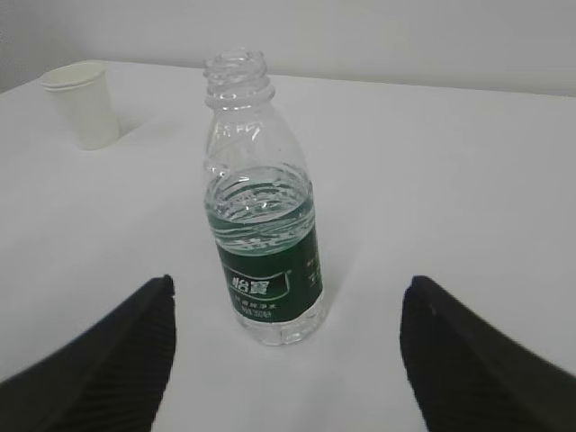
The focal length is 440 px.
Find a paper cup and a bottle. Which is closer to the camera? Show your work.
Paper cup: pixel (76, 87), depth ≈ 49.7 cm
Bottle: pixel (258, 202), depth ≈ 21.8 cm
Depths: 21.8 < 49.7
Closer: bottle
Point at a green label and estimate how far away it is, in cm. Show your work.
Pixel: (274, 287)
Opposite edges: (228, 288), (319, 270)
Size in pixels = √((319 - 228)² + (288 - 270)²) = 93 px
Real size ≈ 5.4 cm
Distance from the camera = focal length × real size / size in pixels = 440 × 5.4 / 93 = 25.5 cm
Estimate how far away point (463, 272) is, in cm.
30.4
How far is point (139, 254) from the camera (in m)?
0.368
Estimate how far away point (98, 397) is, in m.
0.073
